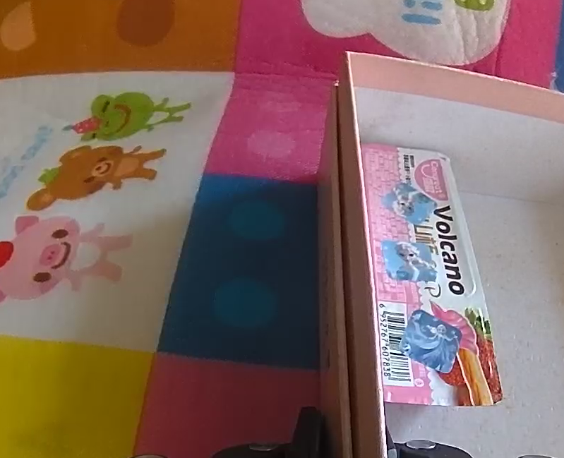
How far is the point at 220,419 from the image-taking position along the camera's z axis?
0.529 ft

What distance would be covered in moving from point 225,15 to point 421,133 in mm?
148

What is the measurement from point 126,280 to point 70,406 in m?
0.056

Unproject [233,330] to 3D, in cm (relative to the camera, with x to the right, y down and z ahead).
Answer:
(-1.8, 3.6, 18.6)

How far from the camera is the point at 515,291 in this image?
202 mm

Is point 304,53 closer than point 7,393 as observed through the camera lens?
No

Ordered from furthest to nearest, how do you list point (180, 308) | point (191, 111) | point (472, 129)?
1. point (191, 111)
2. point (472, 129)
3. point (180, 308)

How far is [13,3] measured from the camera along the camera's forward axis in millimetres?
301

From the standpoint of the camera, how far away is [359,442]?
0.326ft

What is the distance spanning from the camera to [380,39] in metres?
0.300

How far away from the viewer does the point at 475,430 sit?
0.513ft

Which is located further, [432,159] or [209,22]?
[209,22]

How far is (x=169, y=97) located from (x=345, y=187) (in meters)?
0.183

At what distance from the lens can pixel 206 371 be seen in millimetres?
173

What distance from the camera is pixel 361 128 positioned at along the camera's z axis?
0.225 m

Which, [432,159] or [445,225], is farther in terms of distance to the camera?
[432,159]

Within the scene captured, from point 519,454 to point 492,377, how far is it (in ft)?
0.093

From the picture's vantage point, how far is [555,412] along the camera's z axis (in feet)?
0.523

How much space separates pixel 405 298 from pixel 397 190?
0.055 meters

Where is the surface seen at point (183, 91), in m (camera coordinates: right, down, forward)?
(-0.059, -0.082, 0.303)

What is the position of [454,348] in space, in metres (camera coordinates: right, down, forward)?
(0.056, 0.038, 0.162)

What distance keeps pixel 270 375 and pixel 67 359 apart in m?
0.073

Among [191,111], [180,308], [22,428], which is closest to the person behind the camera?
[22,428]
